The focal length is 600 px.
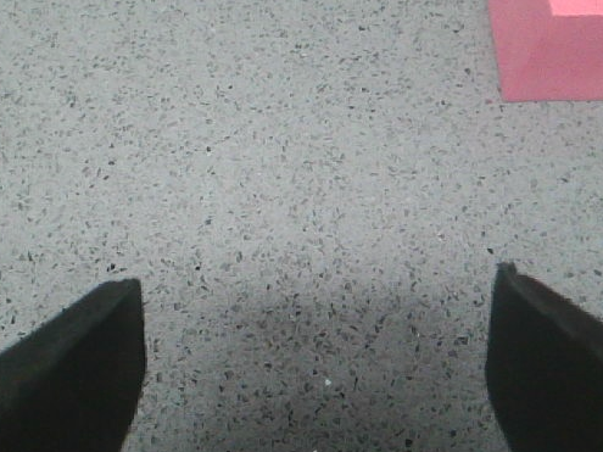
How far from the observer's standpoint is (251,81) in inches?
10.38

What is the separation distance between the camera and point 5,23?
276 mm

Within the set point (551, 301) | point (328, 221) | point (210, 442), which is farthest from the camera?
point (328, 221)

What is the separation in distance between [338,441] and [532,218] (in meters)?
0.114

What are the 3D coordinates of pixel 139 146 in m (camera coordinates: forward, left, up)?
(0.253, 0.069, 0.034)

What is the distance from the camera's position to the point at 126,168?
0.250m

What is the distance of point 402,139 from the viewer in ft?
0.830

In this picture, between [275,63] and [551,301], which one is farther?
[275,63]

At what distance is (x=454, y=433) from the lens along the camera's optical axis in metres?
0.214

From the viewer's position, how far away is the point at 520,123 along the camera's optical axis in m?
0.255

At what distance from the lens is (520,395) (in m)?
0.102

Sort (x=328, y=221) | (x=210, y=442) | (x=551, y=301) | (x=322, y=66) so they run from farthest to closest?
(x=322, y=66)
(x=328, y=221)
(x=210, y=442)
(x=551, y=301)

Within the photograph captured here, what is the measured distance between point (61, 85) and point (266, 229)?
0.114 metres

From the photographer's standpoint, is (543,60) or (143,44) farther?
(143,44)

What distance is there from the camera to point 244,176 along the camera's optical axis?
24.8cm

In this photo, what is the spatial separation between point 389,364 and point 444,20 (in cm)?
16.0

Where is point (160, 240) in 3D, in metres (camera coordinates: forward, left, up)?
(0.239, 0.056, -0.006)

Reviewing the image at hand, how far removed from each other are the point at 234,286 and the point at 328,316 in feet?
0.123

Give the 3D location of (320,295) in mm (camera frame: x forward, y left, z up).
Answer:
(231, -7, -26)

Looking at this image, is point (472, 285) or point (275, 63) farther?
point (275, 63)

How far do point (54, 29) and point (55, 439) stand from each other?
241mm

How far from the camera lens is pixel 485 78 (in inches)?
10.35

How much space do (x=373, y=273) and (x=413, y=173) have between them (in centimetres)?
4.7
